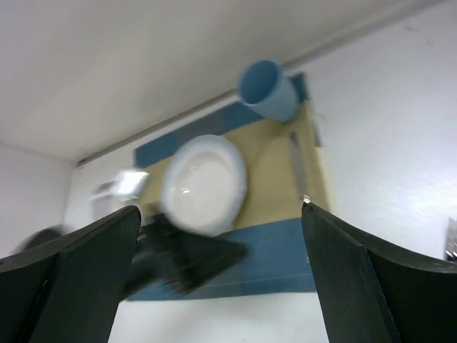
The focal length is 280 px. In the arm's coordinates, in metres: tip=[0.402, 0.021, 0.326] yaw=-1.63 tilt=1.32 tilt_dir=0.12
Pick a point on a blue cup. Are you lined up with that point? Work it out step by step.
Blue cup: at (272, 105)
Going straight down, the gripper lands at: (357, 257)
Offset right in the image ≈ -0.063 m
Offset up in the image ≈ 0.219 m
Image right, in the arm's axes = (cos(yaw), sin(yaw)) = (cos(-1.63), sin(-1.63)) = (-0.059, -0.998)
Image up, in the arm's axes = (-sin(yaw), cos(yaw)) = (0.998, -0.059)
Move = offset right · image right + offset up · image up = -0.063 · (-0.059, -0.998) + 0.219 · (0.998, -0.059) = (0.222, 0.050) m
Goal = tip + move = (0.402, 0.021) + (0.222, 0.050) = (0.624, 0.071) m
Length of the move = √(0.222² + 0.050²) = 0.228 m
Lined up (within 0.02 m)? 0.228 ≥ 0.02, so no
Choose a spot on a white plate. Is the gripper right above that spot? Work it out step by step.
White plate: at (203, 189)
Going straight down, the gripper lands at: (357, 257)
Offset right in the image ≈ -0.259 m
Offset up in the image ≈ 0.146 m
Image right, in the arm's axes = (cos(yaw), sin(yaw)) = (cos(-1.63), sin(-1.63)) = (-0.059, -0.998)
Image up, in the arm's axes = (-sin(yaw), cos(yaw)) = (0.998, -0.059)
Move = offset right · image right + offset up · image up = -0.259 · (-0.059, -0.998) + 0.146 · (0.998, -0.059) = (0.161, 0.250) m
Goal = tip + move = (0.402, 0.021) + (0.161, 0.250) = (0.563, 0.271) m
Length of the move = √(0.161² + 0.250²) = 0.297 m
Lined up (within 0.02 m)? 0.297 ≥ 0.02, so no
